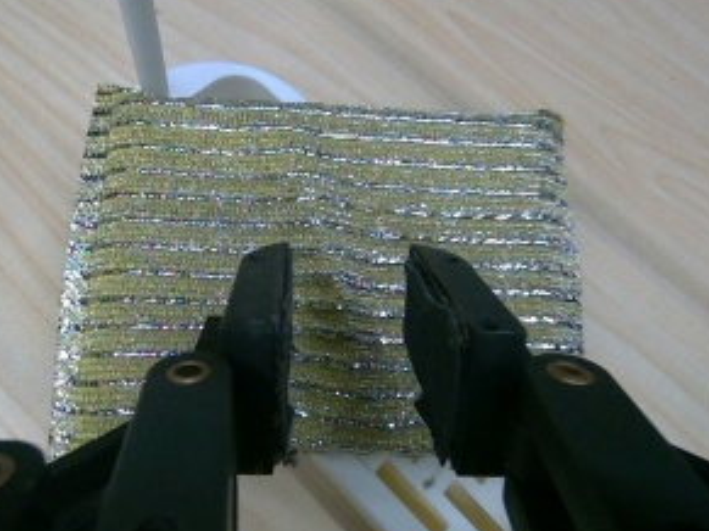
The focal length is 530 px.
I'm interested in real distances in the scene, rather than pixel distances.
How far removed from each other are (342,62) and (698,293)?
145mm

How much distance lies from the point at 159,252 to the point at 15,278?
0.06m

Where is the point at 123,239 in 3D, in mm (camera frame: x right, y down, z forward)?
(-57, -6, 125)

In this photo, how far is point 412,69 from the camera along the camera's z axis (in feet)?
0.64

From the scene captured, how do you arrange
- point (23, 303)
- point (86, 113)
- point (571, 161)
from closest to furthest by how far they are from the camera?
point (23, 303)
point (86, 113)
point (571, 161)

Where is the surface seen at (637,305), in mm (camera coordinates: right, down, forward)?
(91, 13, 181)

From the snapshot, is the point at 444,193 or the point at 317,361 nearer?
the point at 317,361

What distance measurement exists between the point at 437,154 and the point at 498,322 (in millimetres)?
81

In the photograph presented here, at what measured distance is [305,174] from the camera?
13.8cm

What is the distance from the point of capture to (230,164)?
135 mm

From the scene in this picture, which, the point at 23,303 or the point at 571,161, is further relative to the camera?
the point at 571,161

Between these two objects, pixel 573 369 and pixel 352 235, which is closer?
pixel 573 369

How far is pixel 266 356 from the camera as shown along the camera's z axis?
73 mm

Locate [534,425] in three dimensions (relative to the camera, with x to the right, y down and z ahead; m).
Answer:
(0.022, 0.020, 0.068)

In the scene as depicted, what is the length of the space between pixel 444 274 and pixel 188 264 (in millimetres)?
65

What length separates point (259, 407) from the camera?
0.248 feet

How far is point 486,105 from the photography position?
0.20 meters

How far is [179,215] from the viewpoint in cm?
12.9

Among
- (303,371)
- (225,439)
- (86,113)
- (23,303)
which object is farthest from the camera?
(86,113)

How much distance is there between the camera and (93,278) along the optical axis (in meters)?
0.12

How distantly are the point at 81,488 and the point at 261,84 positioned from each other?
0.12 meters

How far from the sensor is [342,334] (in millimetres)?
119

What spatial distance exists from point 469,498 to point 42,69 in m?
0.18
